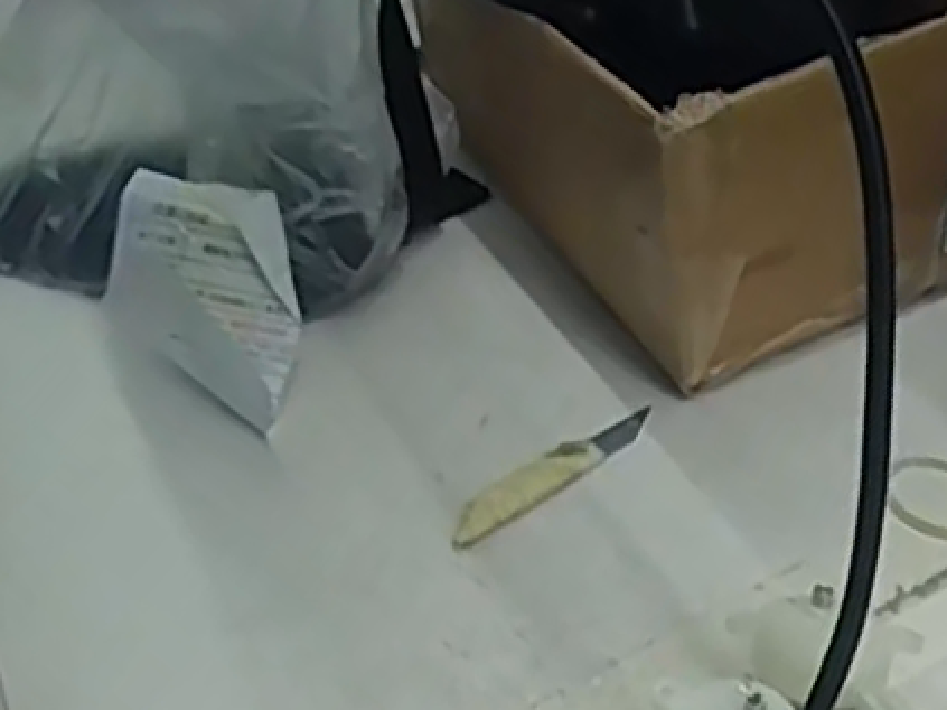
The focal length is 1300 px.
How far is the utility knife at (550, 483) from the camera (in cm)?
39.2
